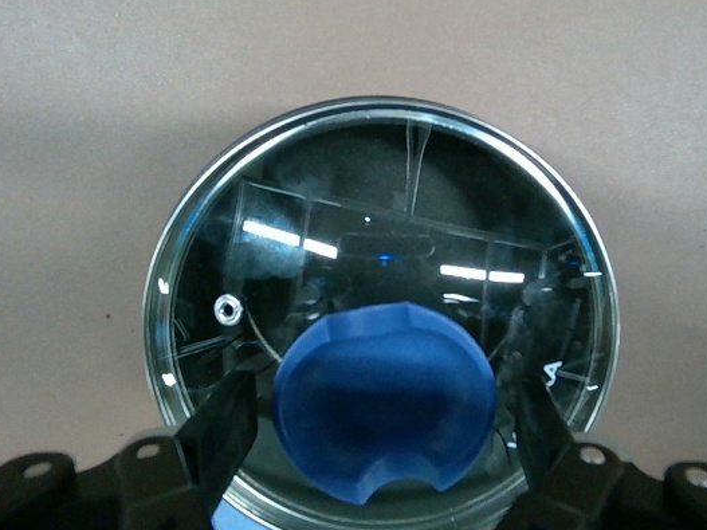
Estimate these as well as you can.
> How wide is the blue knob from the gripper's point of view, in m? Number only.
0.062
